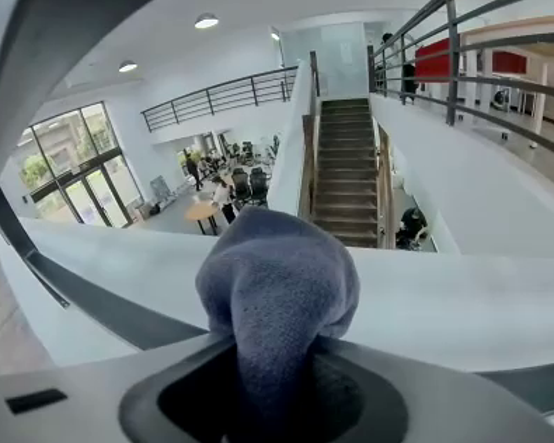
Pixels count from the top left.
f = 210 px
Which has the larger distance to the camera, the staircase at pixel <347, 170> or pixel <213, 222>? Pixel <213, 222>
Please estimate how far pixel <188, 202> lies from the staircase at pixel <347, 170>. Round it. 6.0 m
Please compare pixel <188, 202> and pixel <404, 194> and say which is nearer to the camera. Pixel <404, 194>
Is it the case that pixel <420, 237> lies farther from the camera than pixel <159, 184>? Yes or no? No
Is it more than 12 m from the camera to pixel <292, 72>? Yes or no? No
